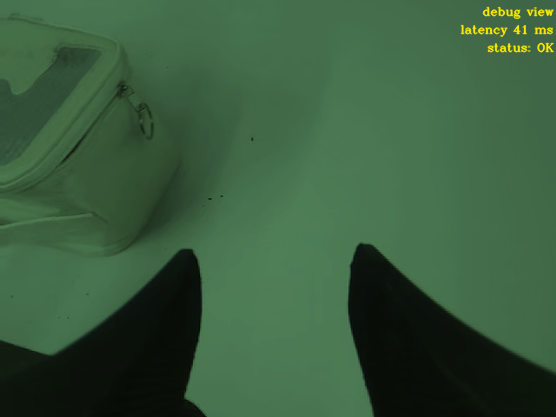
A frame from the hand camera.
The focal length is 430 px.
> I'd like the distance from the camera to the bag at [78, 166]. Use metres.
Roughly 0.289 m.
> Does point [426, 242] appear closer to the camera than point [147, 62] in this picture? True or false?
True.
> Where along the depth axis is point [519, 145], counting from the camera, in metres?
Roughly 0.362 m.
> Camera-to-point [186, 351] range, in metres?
Roughly 0.104 m.
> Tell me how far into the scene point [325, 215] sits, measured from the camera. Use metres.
Roughly 0.363 m.
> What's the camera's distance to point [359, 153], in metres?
Roughly 0.382 m.
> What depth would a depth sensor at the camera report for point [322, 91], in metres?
Roughly 0.417 m.
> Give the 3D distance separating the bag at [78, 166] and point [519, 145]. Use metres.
Roughly 0.346 m.
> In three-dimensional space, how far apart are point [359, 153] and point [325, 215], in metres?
Roughly 0.066 m.
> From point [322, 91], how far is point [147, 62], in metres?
Roughly 0.196 m.
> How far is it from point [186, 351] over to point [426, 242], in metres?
Roughly 0.273 m.
